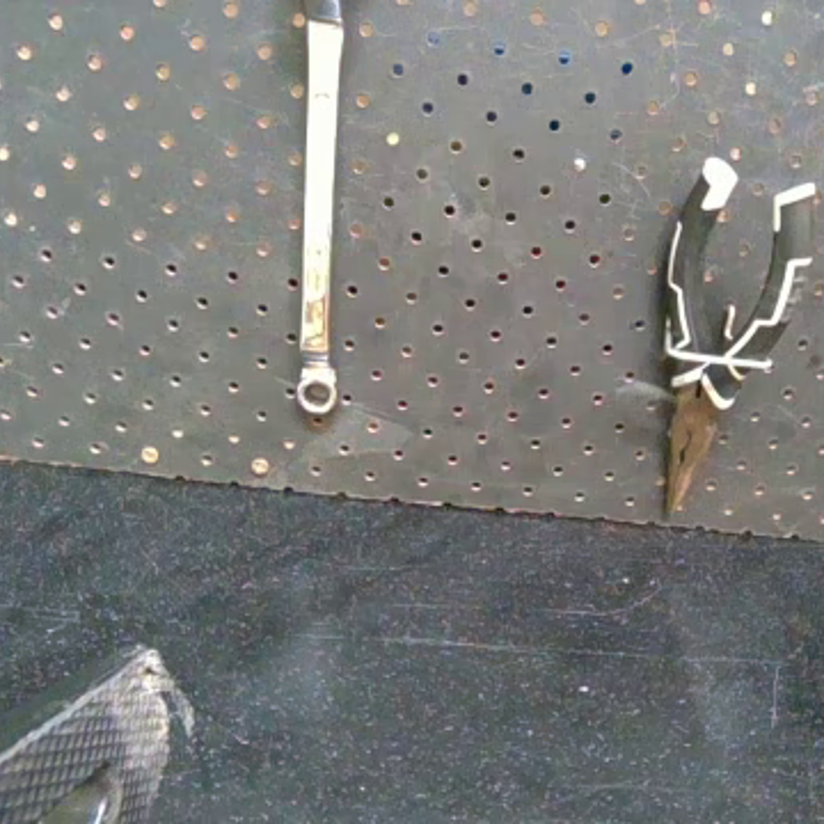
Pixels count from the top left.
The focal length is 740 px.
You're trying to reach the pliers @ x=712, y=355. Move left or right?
From what I can see, right.
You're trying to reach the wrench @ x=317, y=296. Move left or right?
From what I can see, left.
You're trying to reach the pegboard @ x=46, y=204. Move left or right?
From what I can see, left.
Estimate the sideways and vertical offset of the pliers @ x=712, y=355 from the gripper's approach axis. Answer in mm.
Shift 76mm to the right and 50mm down.
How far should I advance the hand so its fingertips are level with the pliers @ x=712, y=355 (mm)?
240mm more.
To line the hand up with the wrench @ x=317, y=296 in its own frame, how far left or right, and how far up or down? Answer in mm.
You'd move 99mm to the left and 26mm down.
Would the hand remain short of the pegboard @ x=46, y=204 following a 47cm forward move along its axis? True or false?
false
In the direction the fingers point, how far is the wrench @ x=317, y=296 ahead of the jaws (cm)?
Close to 24cm.
